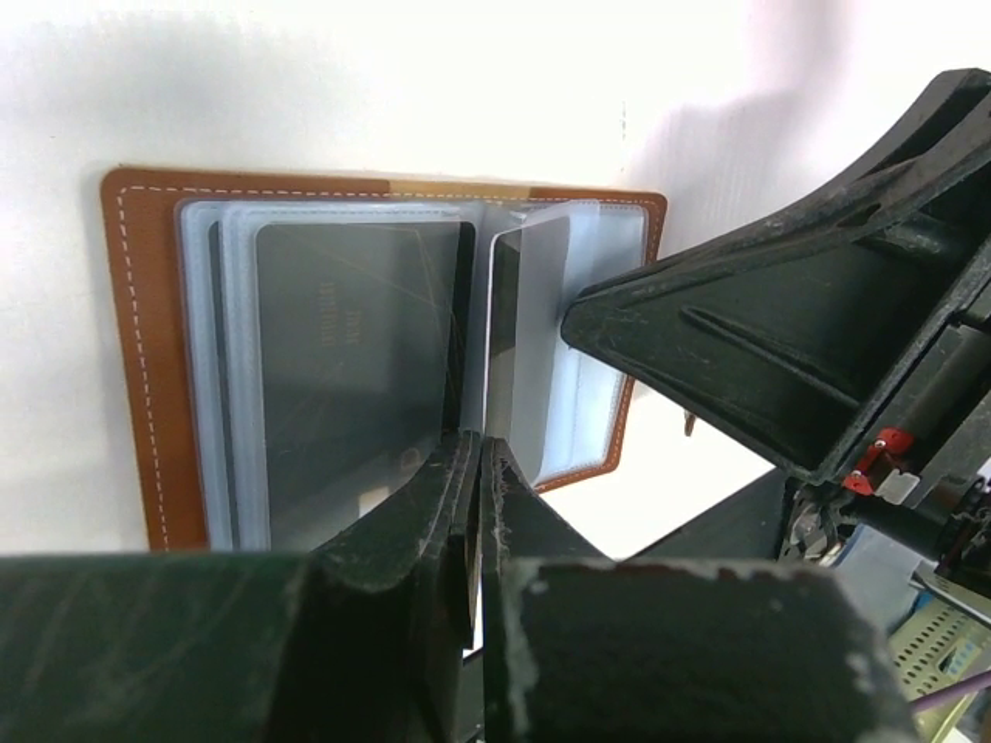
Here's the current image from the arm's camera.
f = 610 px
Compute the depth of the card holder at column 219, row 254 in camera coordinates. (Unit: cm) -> 12.4
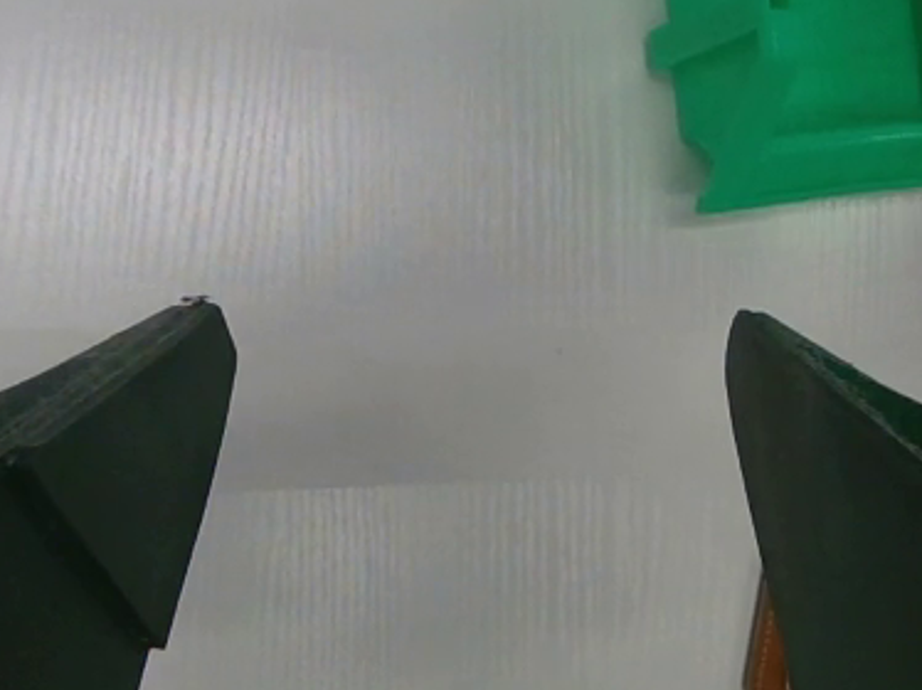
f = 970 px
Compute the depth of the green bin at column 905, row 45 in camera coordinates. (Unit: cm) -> 35.6
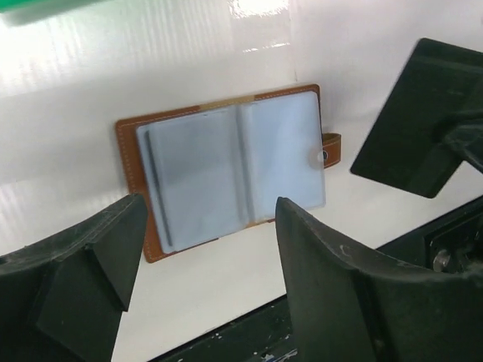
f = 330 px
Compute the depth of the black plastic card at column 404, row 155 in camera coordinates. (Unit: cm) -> 18.6
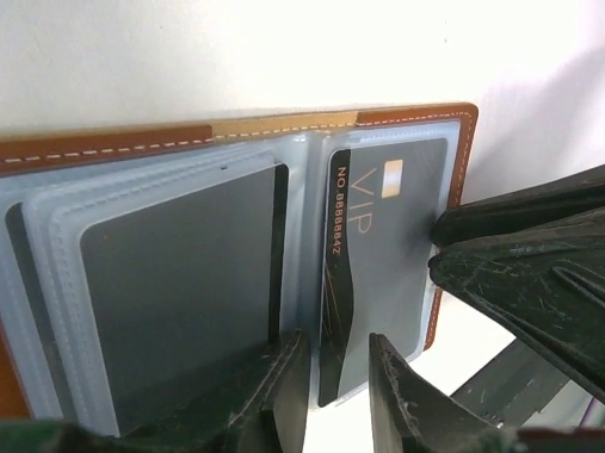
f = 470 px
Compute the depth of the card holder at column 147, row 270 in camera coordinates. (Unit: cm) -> 10.1
